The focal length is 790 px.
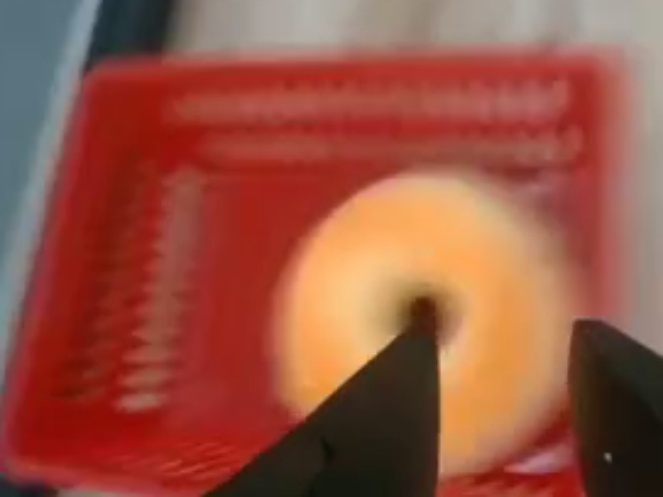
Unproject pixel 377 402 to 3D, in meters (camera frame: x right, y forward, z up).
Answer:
(0.005, 0.080, -0.015)

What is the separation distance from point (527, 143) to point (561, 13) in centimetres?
6.0

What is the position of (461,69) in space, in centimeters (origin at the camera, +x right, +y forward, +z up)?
(3.3, 19.4, 4.5)

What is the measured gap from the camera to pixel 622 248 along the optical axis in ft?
0.719

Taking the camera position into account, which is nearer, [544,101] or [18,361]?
[544,101]

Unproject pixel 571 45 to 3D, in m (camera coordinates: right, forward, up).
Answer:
(0.076, 0.240, 0.064)

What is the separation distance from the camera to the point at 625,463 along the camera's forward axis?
81mm

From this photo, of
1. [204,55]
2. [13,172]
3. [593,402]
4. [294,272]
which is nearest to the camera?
[593,402]

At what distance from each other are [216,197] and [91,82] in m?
0.047

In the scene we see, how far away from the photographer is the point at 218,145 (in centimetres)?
23.6

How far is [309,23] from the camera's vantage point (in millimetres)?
283

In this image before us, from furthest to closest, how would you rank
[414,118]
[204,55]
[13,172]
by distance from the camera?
1. [13,172]
2. [204,55]
3. [414,118]

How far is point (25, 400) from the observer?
21.6 cm

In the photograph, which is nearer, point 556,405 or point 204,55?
point 556,405

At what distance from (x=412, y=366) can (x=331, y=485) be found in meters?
0.028

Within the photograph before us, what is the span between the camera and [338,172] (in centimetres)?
23.7

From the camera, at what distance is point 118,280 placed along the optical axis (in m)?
0.232

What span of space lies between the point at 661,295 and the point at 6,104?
1544mm

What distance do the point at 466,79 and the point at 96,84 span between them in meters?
0.102

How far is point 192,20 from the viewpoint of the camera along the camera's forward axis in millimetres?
304

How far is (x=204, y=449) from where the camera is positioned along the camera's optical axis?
0.736 ft

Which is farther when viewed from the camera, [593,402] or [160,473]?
[160,473]

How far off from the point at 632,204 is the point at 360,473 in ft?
0.588
